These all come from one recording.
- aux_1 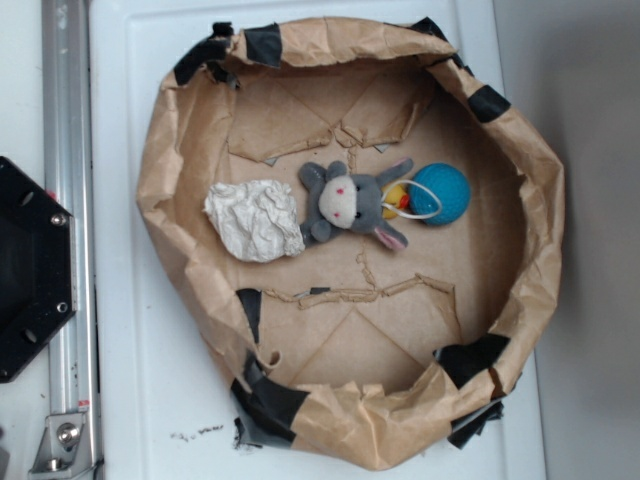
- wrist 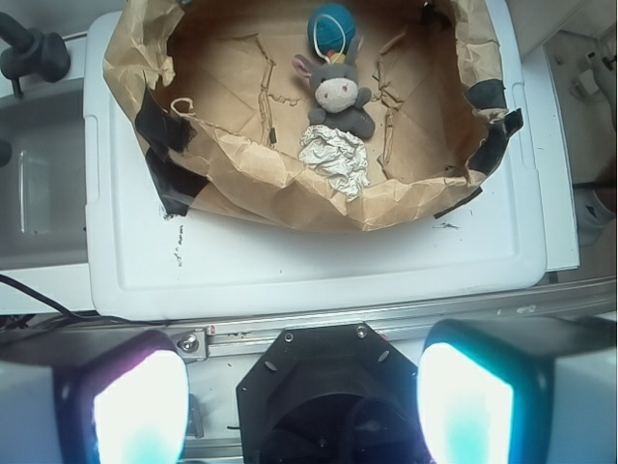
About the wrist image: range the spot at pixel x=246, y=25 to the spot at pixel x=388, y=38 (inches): 5
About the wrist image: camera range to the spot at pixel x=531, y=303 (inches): 11
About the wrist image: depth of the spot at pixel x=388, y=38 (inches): 11
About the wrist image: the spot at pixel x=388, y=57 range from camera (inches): 11
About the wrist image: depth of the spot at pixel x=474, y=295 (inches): 11
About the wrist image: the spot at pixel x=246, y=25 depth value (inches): 11
